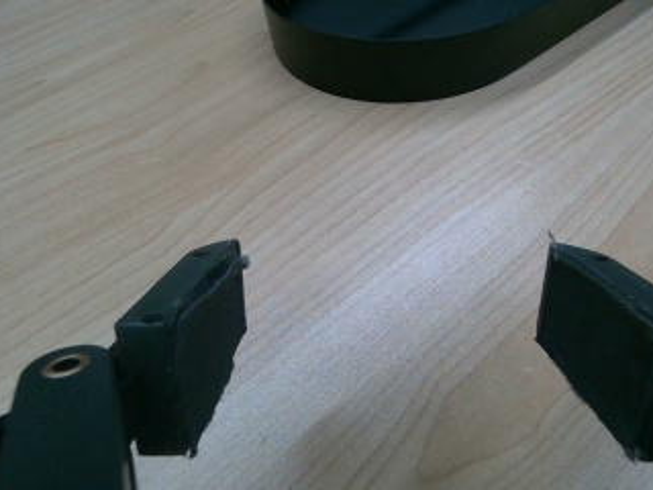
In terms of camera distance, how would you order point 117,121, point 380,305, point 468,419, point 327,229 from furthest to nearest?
point 117,121 > point 327,229 > point 380,305 > point 468,419

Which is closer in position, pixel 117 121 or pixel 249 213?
pixel 249 213

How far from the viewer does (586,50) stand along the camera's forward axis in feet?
0.684

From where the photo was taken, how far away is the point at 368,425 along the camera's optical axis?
125 mm

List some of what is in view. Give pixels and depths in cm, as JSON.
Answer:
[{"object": "tray", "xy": [427, 50], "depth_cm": 18.4}]

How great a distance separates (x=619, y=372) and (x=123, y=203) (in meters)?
0.185

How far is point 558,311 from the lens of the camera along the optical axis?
8.8 centimetres

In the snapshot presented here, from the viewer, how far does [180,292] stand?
0.247 feet

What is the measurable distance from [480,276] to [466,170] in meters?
0.050

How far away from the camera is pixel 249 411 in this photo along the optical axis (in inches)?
5.23

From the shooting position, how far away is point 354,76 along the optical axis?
20.1 centimetres

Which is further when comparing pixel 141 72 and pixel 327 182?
pixel 141 72

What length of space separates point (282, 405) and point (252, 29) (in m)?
0.220

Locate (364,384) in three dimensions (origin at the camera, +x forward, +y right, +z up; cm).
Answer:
(13.2, 1.1, -4.2)

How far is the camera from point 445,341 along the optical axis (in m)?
0.136

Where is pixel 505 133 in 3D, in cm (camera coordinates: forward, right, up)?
(18.4, 7.6, 4.7)

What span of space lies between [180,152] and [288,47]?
7.3cm

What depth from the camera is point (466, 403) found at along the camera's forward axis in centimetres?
12.5
